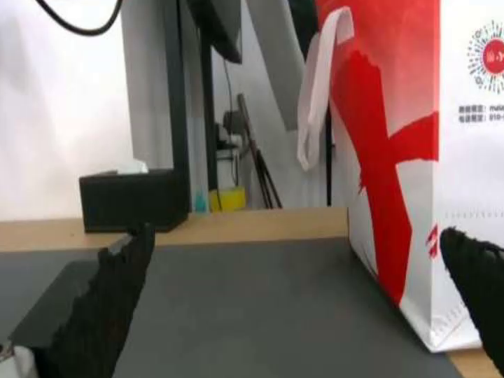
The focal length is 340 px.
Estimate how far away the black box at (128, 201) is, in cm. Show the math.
Real span ≈ 22.6 cm
Edge pixels: (82, 203), (189, 200)
Span in pixels = √((189 - 82)² + (203 - 200)²) = 107 px
Depth = focal length × real span / span in pixels = 340 × 22.6 / 107 = 71.8 cm
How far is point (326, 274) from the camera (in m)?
0.479
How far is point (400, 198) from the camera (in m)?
0.313
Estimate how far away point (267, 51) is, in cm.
191.4
